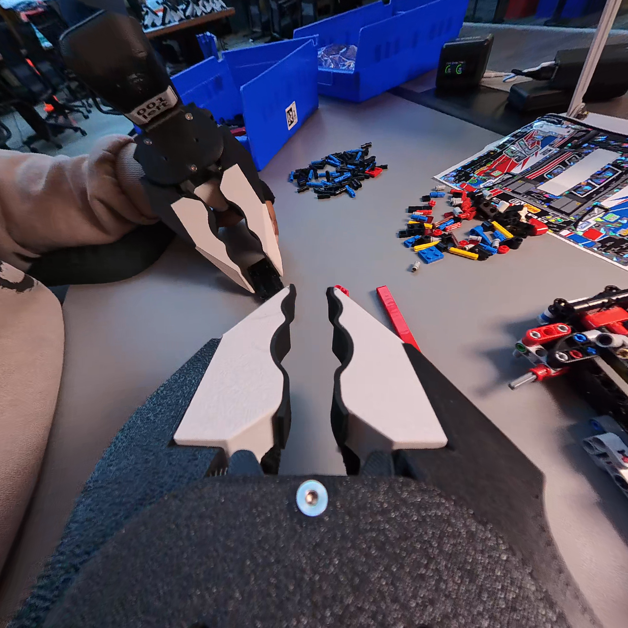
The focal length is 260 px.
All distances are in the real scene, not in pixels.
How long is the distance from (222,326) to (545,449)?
23.3cm

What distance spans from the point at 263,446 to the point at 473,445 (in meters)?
0.052

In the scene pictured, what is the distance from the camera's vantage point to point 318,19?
107.54 inches

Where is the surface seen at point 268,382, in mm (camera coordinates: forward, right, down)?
(78, -14, 20)

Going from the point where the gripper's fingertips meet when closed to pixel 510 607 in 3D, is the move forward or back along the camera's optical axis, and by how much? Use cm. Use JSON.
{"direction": "back", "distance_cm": 11.5}

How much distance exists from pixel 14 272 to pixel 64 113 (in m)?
5.308

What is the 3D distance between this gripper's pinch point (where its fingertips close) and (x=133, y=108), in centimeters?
18.5

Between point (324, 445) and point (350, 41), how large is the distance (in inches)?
33.29

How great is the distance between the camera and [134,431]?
6.5cm

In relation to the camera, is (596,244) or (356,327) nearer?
(356,327)

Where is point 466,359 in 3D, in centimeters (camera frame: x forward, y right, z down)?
(17.9, 10.4, 3.1)

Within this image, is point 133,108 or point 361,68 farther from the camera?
point 361,68

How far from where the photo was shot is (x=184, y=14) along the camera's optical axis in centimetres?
205.5

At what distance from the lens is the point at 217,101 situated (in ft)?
1.740

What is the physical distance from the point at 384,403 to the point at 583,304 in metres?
0.159

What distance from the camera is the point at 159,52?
2393 millimetres

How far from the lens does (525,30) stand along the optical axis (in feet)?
9.656

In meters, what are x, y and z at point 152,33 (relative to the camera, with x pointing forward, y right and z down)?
(1.974, -1.212, -2.099)

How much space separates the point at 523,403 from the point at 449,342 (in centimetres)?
5.3

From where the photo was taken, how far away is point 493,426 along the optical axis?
6.7cm

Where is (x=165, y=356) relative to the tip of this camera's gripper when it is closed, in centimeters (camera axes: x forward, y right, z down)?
(7.1, -12.6, 5.1)

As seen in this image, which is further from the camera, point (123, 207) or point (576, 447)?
point (123, 207)

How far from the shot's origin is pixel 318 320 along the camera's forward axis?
0.723ft

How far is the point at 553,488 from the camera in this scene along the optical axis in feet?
0.435

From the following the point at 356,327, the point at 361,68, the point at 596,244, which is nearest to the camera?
the point at 356,327

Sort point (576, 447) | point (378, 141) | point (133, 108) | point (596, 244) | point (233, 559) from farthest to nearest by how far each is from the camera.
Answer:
point (378, 141)
point (596, 244)
point (133, 108)
point (576, 447)
point (233, 559)

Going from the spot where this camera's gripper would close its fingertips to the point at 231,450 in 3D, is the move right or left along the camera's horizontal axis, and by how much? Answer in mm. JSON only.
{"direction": "left", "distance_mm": 20}
